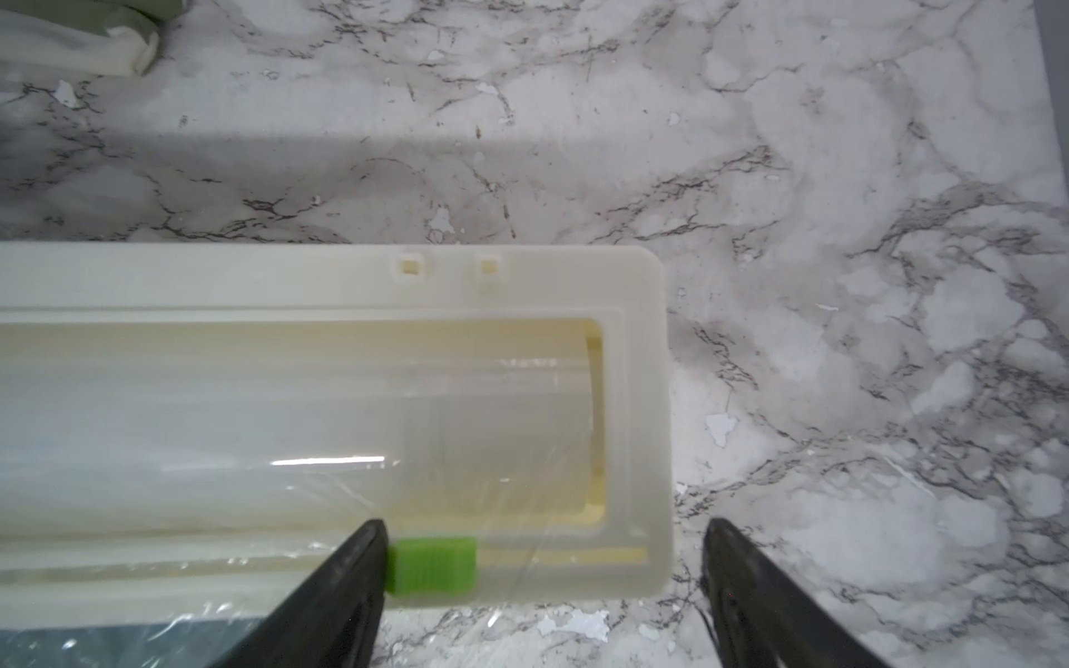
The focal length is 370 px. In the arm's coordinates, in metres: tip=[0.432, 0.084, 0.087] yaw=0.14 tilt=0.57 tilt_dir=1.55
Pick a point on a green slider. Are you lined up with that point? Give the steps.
Green slider: pixel (413, 566)
Going straight down, the gripper lands at: (535, 530)
Gap right in the picture ≈ -0.032 m
Gap up in the picture ≈ -0.007 m
Picture right, in the arm's axes = (cos(yaw), sin(yaw)) = (cos(0.14), sin(0.14)) = (0.990, 0.140)
Picture up, in the arm's axes = (-sin(yaw), cos(yaw)) = (-0.140, 0.990)
Move = gap right × picture right + gap up × picture up = -0.032 × (0.990, 0.140) + (-0.007) × (-0.140, 0.990) = (-0.031, -0.011) m
New position = tip + move = (0.432, 0.084) + (-0.031, -0.011) = (0.401, 0.073) m
Length of the move = √((-0.031)² + (-0.011)²) = 0.033 m
Lined up (within 0.02 m)? 0.033 ≥ 0.02, so no
